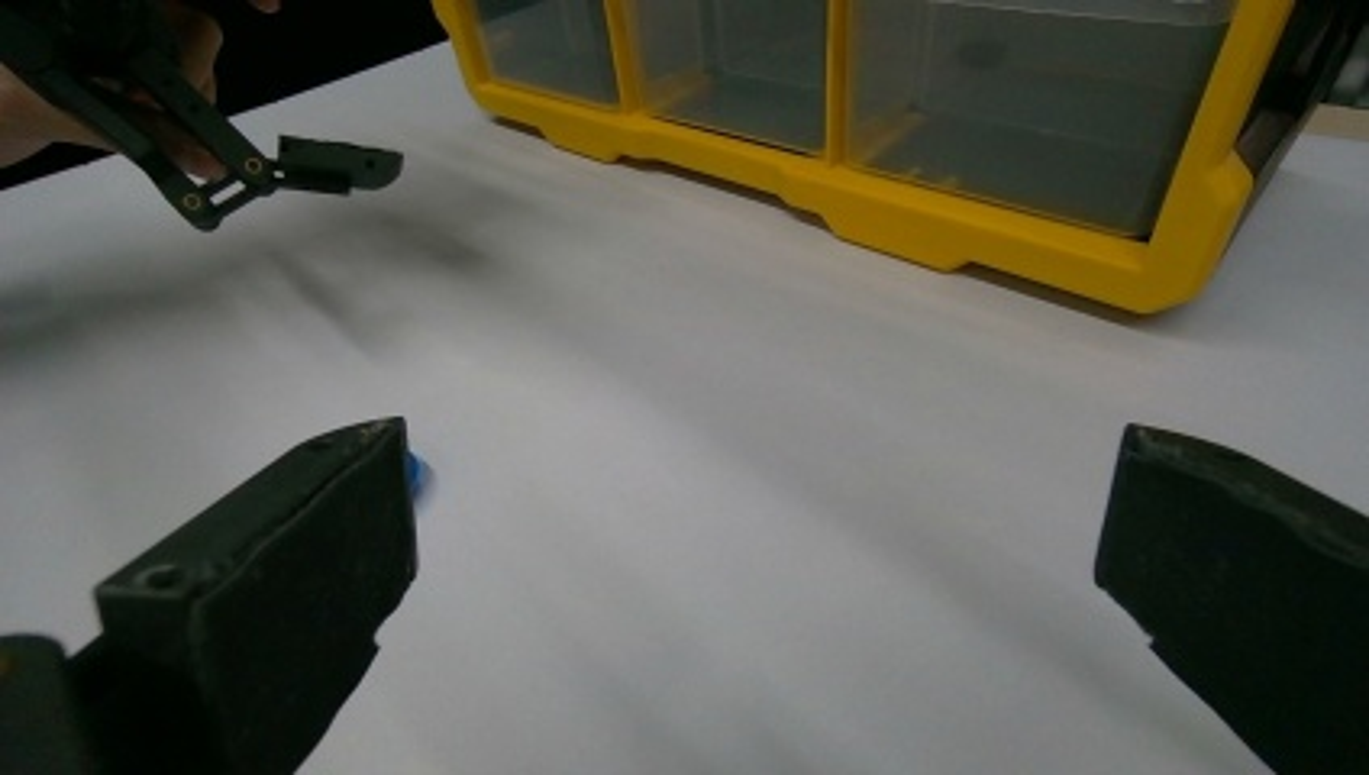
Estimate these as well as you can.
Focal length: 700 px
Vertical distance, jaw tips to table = 7.6 cm
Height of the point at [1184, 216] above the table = 3.9 cm
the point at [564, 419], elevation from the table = 0.0 cm
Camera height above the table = 15.7 cm
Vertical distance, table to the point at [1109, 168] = 4.4 cm
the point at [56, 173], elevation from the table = 0.0 cm
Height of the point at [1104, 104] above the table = 6.3 cm
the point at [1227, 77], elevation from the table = 7.6 cm
